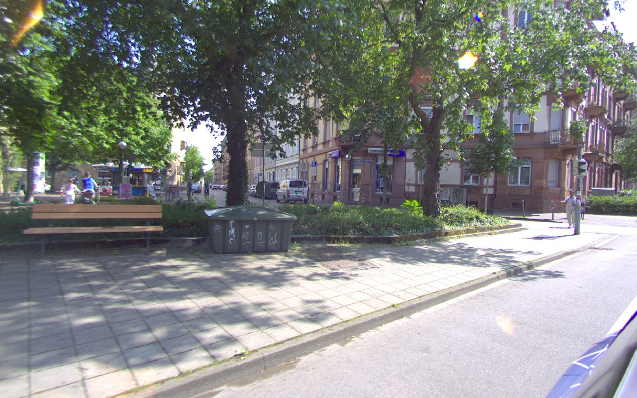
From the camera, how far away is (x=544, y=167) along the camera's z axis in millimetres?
24380

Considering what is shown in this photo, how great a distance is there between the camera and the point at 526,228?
13.8 meters

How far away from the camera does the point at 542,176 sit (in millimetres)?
24439

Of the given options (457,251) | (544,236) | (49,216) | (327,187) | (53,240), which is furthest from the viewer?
(327,187)

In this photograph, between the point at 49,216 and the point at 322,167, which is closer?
the point at 49,216

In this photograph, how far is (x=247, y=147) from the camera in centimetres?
1126

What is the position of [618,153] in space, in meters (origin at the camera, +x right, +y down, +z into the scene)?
(30.06, -4.35, 34.96)

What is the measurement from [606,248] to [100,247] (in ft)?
44.0

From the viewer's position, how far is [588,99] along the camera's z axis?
28.3 m

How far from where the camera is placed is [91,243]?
631 cm

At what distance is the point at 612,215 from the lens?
23722 mm

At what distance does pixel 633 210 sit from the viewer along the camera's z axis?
25622 millimetres

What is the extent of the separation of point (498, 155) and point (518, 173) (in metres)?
5.47

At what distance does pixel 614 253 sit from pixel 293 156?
118 feet

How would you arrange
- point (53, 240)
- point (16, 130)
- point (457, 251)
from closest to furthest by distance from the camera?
point (53, 240) → point (457, 251) → point (16, 130)

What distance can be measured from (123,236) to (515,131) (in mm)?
26546

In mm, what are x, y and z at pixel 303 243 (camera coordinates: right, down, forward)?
(-365, 978, 7897)

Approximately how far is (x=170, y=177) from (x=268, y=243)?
50852 millimetres

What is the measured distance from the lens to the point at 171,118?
9.10m

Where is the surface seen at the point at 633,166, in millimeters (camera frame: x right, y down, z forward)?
(30400, -3047, 33695)

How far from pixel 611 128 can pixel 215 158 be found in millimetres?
40554

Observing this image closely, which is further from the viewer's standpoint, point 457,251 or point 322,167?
point 322,167

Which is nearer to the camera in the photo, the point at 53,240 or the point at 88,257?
the point at 88,257
